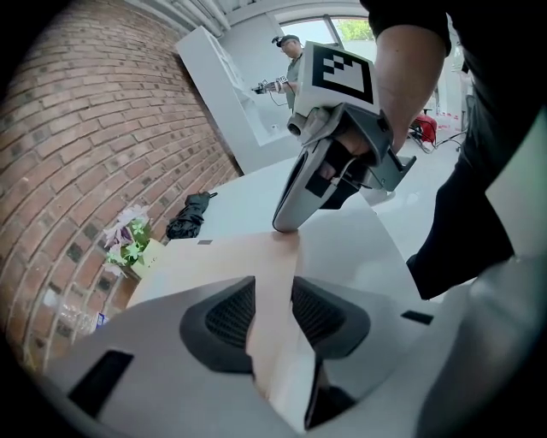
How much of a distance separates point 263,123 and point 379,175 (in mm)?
1904

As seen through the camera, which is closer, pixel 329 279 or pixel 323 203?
pixel 323 203

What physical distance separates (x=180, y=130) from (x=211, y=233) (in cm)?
70.1

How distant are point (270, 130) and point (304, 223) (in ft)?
5.619

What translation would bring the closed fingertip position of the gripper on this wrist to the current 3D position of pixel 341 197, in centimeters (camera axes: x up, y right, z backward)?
(7.7, 8.1, -4.6)

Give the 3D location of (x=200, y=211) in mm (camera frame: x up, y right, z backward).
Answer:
(13, -250, -411)

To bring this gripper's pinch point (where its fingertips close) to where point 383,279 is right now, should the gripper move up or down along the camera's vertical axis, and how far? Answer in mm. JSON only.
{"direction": "down", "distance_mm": 22}

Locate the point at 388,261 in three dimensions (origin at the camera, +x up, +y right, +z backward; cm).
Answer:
(-5.8, 14.6, -12.6)

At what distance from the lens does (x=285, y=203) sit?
0.130 m

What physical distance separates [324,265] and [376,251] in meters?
0.075

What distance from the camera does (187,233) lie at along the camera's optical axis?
312 mm

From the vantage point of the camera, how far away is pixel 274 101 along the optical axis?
1397 millimetres

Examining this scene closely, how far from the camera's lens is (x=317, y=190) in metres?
0.113

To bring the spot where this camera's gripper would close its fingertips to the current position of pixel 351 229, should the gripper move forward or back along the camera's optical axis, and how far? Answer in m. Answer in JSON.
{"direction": "forward", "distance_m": 0.074}

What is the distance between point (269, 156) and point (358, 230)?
3.412 feet

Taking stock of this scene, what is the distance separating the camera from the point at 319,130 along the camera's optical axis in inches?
3.61

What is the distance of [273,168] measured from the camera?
1.700 feet

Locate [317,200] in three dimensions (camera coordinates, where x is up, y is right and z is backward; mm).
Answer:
(14, 43, -120)

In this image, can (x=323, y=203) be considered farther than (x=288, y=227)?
No

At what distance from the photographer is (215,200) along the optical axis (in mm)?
492

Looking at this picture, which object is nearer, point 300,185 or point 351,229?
point 300,185

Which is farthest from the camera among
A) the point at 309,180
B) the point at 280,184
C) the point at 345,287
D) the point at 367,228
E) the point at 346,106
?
the point at 280,184

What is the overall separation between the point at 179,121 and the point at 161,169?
0.386 m

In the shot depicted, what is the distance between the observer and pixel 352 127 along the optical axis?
0.249 feet

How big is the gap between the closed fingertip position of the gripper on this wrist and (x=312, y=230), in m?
0.124

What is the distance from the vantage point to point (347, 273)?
0.462ft

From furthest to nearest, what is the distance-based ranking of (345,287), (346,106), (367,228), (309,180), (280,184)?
1. (280,184)
2. (367,228)
3. (345,287)
4. (309,180)
5. (346,106)
